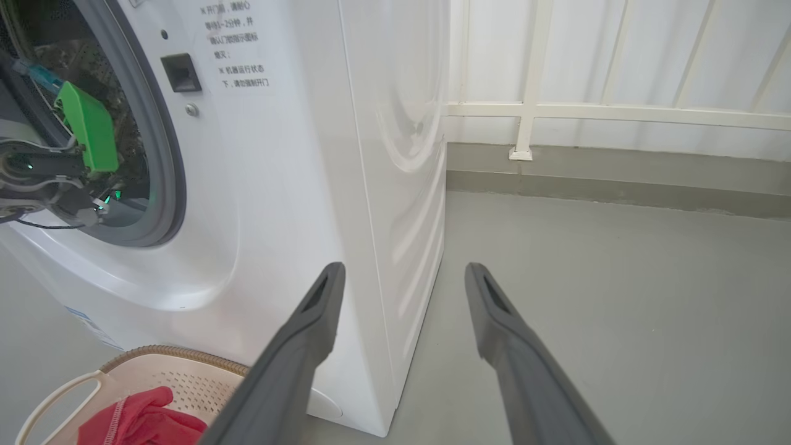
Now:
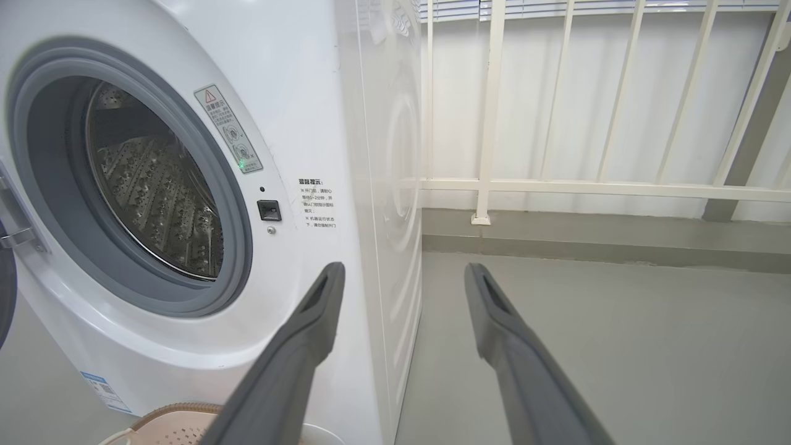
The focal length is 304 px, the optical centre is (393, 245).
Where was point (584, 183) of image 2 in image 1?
[656, 109]
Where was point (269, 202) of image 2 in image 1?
[178, 58]
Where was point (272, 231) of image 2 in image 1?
[193, 112]
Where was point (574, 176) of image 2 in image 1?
[643, 100]
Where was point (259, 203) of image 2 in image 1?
[165, 60]
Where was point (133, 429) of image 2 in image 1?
[103, 371]
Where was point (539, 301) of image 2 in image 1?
[585, 251]
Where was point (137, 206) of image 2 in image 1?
hidden
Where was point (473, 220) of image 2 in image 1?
[512, 154]
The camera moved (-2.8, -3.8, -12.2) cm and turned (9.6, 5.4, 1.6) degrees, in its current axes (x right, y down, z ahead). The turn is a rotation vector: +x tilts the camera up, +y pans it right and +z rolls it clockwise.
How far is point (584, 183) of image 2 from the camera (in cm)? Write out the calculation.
In image 1: (656, 109)
Lens distortion: too large to triangulate
Estimated depth ≈ 110.6 cm
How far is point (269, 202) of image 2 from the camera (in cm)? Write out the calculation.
In image 1: (178, 58)
Lens distortion: small
With the camera's turn undone = (178, 58) rotated by (-9.6, -5.4, -1.6) degrees = (148, 118)
Parallax in x = 148 - 269 = -121 px
Pixels from centre = 148 - 393 = -245 px
Depth = (focal length * move right - pixels from centre * move ahead) / parallax = (304 * (-2.8) - (-245) * (-12.2)) / (-121) = (-851.2 - 2989) / (-121) = -3840.2 / (-121) = 31.7 cm
